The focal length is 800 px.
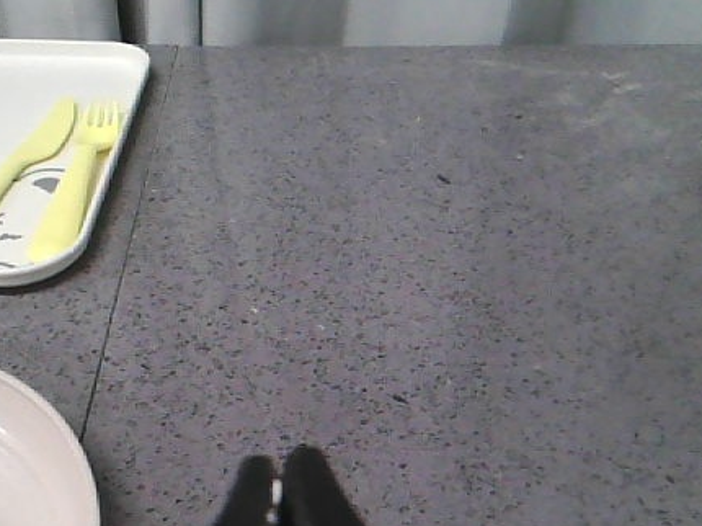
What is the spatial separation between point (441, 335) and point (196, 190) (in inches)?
6.59

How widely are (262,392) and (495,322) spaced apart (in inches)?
4.45

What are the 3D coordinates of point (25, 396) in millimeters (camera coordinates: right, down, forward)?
(-115, 47, 274)

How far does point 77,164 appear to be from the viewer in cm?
43.2

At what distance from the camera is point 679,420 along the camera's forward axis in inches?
12.86

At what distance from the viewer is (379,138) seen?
50.1 cm

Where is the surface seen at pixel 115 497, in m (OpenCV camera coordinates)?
(-0.084, 0.083, 0.277)

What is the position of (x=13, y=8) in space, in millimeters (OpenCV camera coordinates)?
(-253, -190, 594)

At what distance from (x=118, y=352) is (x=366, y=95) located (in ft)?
0.93

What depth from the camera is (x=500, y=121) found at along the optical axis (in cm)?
52.7

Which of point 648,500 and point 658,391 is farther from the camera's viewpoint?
point 658,391

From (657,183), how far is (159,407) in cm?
31.3

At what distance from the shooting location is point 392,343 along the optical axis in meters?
0.35

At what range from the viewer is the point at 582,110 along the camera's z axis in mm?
546

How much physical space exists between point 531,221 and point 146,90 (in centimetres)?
27.1

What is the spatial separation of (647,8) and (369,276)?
388mm

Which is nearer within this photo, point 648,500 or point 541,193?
point 648,500

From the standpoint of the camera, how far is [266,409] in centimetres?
31.4

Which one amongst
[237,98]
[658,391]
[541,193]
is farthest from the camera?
[237,98]

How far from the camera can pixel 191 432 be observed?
30.3cm

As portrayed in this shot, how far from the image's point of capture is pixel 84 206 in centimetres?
40.2

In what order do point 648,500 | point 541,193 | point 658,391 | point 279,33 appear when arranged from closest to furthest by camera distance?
point 648,500 → point 658,391 → point 541,193 → point 279,33

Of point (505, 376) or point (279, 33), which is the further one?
point (279, 33)
